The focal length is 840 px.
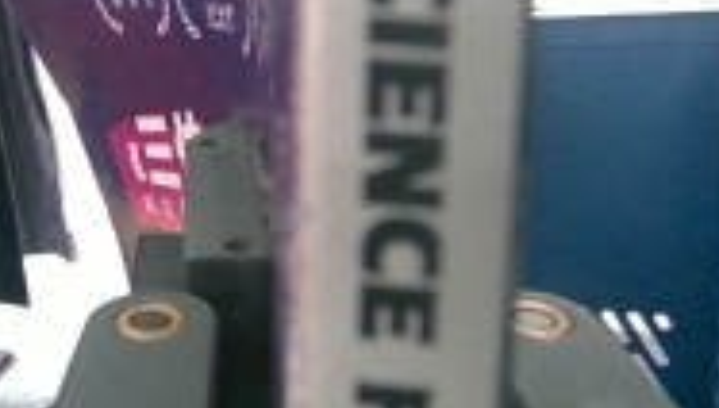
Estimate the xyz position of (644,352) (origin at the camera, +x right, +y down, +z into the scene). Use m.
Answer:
(0.125, 0.066, 0.407)

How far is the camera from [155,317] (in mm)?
77

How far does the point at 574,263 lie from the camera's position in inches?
15.50

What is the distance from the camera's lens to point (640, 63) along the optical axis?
35.2cm

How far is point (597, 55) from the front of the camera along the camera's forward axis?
354 mm

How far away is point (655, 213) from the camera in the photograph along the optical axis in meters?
0.38

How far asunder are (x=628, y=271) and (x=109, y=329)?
1.136 feet

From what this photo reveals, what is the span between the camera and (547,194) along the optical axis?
1.249 feet

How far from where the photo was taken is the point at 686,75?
351mm

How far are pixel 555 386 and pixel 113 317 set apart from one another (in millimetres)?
38

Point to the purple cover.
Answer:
[167,40]

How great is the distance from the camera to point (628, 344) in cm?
40.6

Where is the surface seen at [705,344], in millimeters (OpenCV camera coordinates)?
(147, 60, 396)
